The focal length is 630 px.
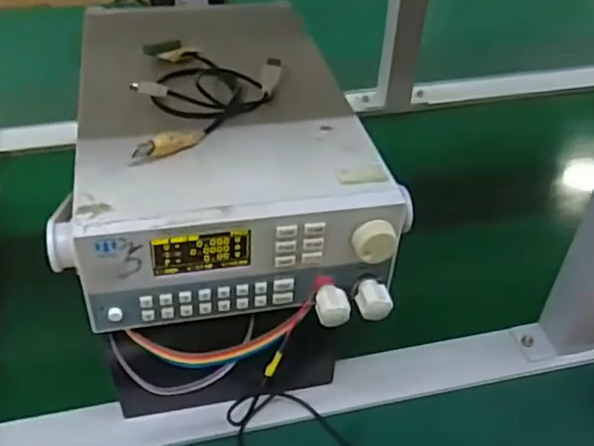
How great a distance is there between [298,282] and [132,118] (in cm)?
19.0

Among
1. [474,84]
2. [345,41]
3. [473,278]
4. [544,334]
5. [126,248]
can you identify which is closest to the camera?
[126,248]

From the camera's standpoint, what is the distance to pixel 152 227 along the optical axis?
1.264ft

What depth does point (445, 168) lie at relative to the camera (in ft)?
2.716

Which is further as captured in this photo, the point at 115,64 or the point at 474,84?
the point at 474,84

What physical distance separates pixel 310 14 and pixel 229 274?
1141mm

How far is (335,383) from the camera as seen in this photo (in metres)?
0.548

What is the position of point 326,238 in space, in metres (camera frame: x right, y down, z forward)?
(0.019, 0.010, 0.418)

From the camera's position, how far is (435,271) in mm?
795

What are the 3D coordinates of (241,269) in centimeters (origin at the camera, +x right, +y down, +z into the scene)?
(-3.8, 3.2, 42.4)

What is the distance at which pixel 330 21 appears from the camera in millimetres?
1432

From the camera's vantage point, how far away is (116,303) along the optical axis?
41.6 centimetres

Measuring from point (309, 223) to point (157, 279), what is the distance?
10.6 centimetres

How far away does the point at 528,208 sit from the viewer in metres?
0.727

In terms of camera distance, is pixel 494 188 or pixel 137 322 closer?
pixel 137 322

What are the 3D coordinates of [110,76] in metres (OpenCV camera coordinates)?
(-0.151, -0.118, 0.508)

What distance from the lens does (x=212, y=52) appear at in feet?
1.834

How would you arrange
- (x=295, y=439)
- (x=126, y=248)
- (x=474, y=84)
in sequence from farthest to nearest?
(x=474, y=84) → (x=295, y=439) → (x=126, y=248)

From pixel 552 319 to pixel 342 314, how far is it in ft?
0.836

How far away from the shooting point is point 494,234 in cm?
74.9

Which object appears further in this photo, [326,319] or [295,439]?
[295,439]

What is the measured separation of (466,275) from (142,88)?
1.513 ft
